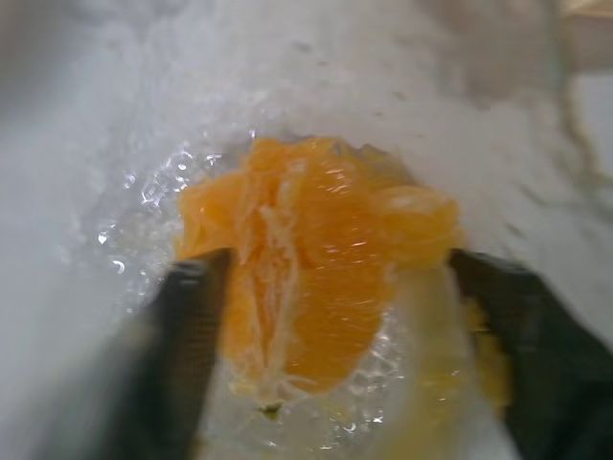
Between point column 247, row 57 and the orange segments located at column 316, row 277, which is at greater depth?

point column 247, row 57

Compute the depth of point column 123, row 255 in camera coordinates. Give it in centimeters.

17.6 cm

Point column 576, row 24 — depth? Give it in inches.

4.1 in

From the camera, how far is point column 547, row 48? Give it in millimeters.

108 mm

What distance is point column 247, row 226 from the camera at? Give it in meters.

0.107 m

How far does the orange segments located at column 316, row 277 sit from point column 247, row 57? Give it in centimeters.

10.7 cm

